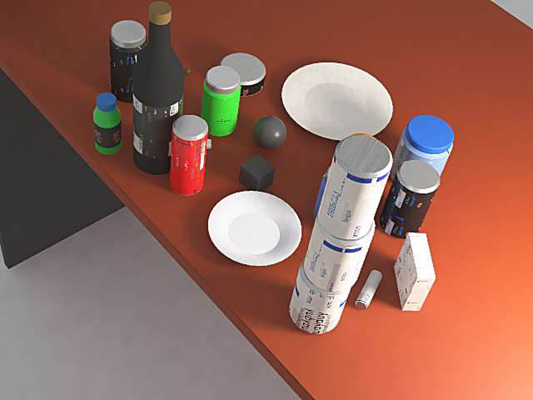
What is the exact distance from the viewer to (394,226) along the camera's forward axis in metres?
1.257

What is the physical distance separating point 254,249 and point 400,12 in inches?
27.45

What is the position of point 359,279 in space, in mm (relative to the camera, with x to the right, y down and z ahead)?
(140, 120, 1220)

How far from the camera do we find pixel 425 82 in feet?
5.021

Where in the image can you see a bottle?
(107, 124)

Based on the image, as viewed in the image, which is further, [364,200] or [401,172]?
[401,172]

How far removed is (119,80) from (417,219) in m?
0.544

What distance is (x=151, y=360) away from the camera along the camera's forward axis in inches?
79.06

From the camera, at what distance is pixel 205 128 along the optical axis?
1.195 meters

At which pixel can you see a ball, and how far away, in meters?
(269, 132), 1.326 meters

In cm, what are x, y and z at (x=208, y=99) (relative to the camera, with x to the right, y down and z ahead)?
(-9.4, -16.3, 131.2)

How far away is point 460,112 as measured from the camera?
148.7cm

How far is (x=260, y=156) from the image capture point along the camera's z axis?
130.3cm

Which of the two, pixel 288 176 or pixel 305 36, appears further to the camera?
pixel 305 36

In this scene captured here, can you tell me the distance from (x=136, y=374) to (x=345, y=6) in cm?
100.7

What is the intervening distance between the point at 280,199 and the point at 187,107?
0.859ft

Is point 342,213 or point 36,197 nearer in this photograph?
point 342,213

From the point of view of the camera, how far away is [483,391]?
3.687 feet

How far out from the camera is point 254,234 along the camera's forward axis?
1.245 metres
